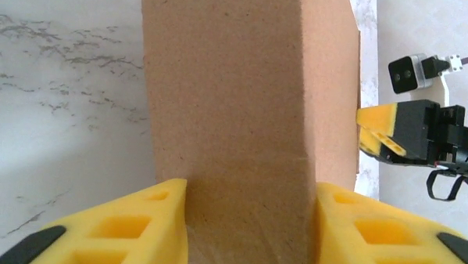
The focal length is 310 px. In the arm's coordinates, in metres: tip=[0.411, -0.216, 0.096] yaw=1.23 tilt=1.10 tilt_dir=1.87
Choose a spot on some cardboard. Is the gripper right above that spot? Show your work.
Cardboard: at (252, 59)
Where the gripper would land: (98, 169)
Offset right in the image: about -0.015 m, ignoring height (the point only appears right of the landing spot because of the viewpoint)
Offset up in the image: about 0.040 m
Image right, in the arm's axes = (cos(yaw), sin(yaw)) = (cos(1.23), sin(1.23)) = (0.334, 0.942)
Image up, in the arm's axes = (-sin(yaw), cos(yaw)) = (-0.942, 0.334)
Move = offset right * image right + offset up * image up = -0.015 * (0.334, 0.942) + 0.040 * (-0.942, 0.334) = (-0.043, -0.001) m
Goal = tip + move = (0.411, -0.216) + (-0.043, -0.001) = (0.368, -0.217) m
Length of the move = sqrt((-0.043)^2 + (-0.001)^2) = 0.043 m
Lined up (within 0.02 m)? 0.043 >= 0.02, so no
